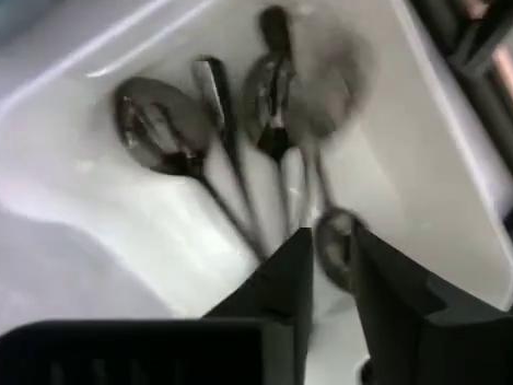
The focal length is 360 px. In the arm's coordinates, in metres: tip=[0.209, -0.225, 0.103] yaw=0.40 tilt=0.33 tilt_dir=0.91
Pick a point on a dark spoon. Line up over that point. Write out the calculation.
Dark spoon: at (329, 90)
Spot straight below the gripper: (272, 186)
Offset right in the image ≈ 0.034 m
Offset up in the image ≈ 0.054 m
Image right, in the arm's axes = (cos(yaw), sin(yaw)) = (cos(0.40), sin(0.40)) = (0.921, 0.389)
Image up, in the arm's axes = (-sin(yaw), cos(yaw)) = (-0.389, 0.921)
Move = offset right × image right + offset up × image up = 0.034 × (0.921, 0.389) + 0.054 × (-0.389, 0.921) = (0.010, 0.063) m
New position = tip + move = (0.209, -0.225) + (0.010, 0.063) = (0.219, -0.162) m
Distance to move = √(0.010² + 0.063²) = 0.064 m
Lined up before moving (within 0.02 m)? 0.064 ≥ 0.02, so no
